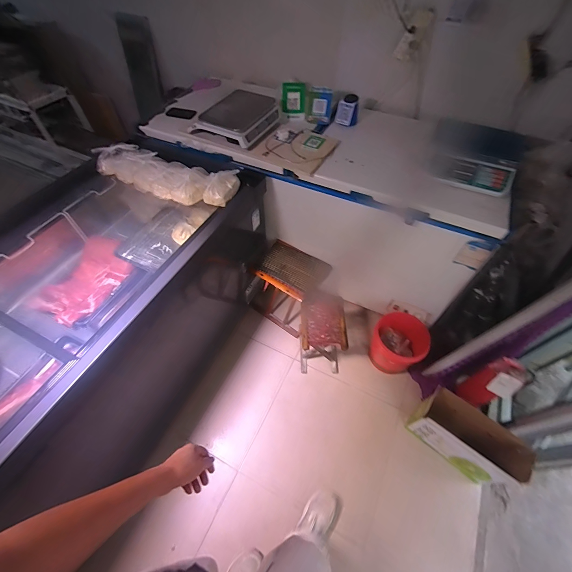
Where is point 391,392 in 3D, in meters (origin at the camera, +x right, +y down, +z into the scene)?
(0.600, 0.606, 1.663)

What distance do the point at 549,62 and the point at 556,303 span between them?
3.312 ft

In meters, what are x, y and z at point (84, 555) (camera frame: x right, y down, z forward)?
(-0.287, 0.383, 0.415)

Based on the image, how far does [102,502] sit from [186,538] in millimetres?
1145

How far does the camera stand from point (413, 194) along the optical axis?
1.212 meters

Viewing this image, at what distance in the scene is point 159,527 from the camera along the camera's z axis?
4.137ft

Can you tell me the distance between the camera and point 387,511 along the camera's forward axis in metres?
1.337

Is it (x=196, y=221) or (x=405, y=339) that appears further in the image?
(x=405, y=339)

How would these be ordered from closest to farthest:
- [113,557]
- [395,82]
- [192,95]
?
[113,557] → [395,82] → [192,95]

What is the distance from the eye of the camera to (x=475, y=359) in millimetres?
1485

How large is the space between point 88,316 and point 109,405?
54.2cm

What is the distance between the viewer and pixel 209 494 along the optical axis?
1349 millimetres

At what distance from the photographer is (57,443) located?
1346 mm

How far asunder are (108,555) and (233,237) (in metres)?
1.386

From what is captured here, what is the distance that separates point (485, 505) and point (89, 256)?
88.64 inches

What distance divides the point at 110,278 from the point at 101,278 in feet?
0.332

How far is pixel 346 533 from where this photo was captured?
129.5 centimetres

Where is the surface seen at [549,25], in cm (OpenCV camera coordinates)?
(104.8, -103.7, 116.3)

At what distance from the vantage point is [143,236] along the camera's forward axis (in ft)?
4.662

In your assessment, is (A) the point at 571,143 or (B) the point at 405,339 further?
(B) the point at 405,339

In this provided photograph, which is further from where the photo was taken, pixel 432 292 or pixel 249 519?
pixel 432 292

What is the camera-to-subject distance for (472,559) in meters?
1.294

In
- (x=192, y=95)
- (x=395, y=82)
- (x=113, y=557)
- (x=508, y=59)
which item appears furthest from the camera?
(x=192, y=95)
